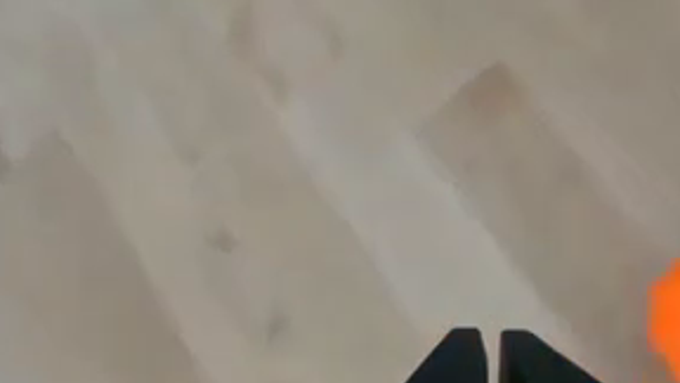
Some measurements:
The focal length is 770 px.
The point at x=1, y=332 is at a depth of 401 millimetres.
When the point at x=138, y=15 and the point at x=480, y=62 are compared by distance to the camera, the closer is the point at x=480, y=62.
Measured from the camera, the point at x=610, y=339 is 286 millimetres away.
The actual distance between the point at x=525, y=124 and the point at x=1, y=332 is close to 280 millimetres.
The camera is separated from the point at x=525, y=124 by 317 millimetres.
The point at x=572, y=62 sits 314 millimetres from the camera.
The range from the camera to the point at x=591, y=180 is 301 millimetres.
